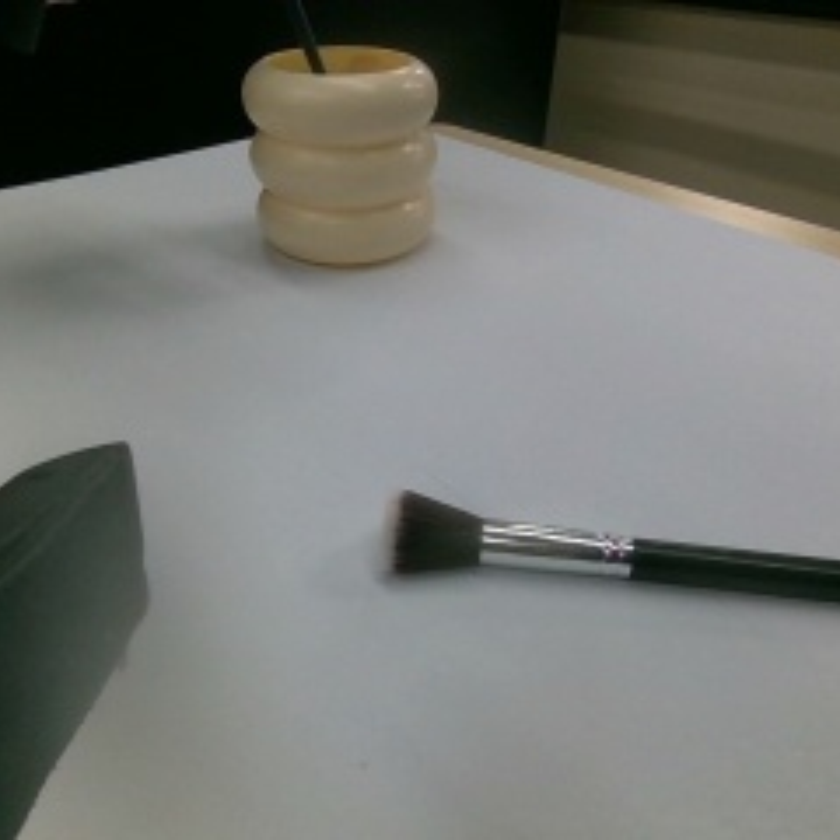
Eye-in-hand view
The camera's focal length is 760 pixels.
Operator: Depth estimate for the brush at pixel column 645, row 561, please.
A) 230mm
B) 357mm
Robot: A) 230mm
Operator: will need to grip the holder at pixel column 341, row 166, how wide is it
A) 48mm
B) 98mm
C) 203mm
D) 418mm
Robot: B) 98mm
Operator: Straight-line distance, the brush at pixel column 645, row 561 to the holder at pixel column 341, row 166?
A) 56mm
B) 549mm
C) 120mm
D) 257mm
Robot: D) 257mm
